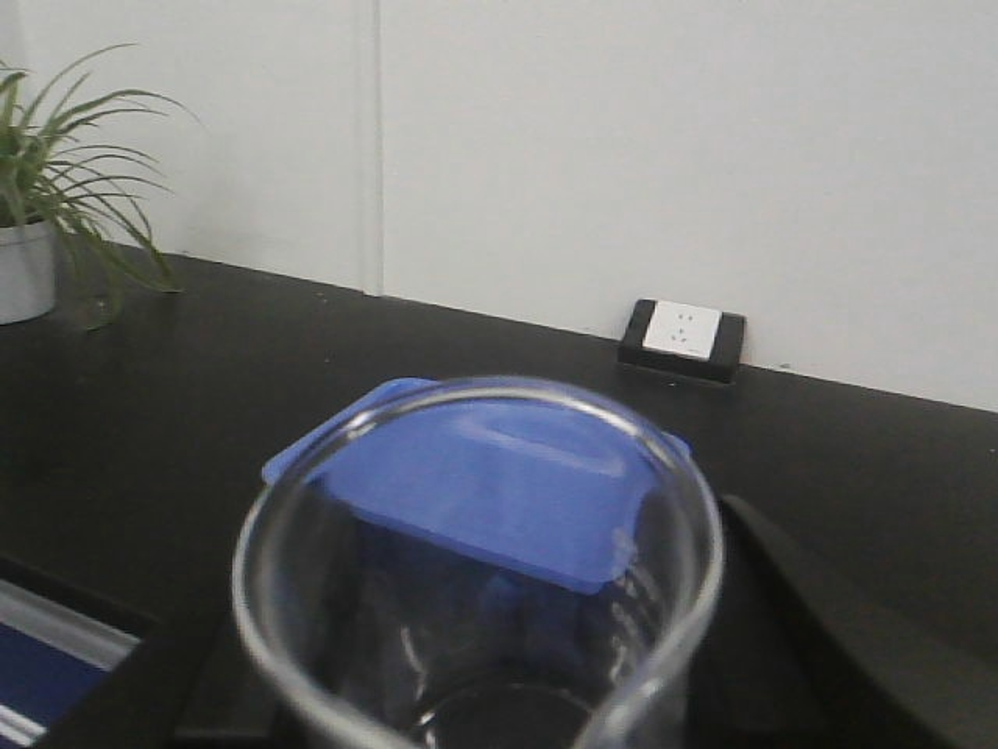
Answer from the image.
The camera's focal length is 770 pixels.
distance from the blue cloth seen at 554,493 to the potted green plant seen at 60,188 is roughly 1.15 m
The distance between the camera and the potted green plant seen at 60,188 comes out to 1.07 m.
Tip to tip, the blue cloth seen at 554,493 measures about 0.04 m.
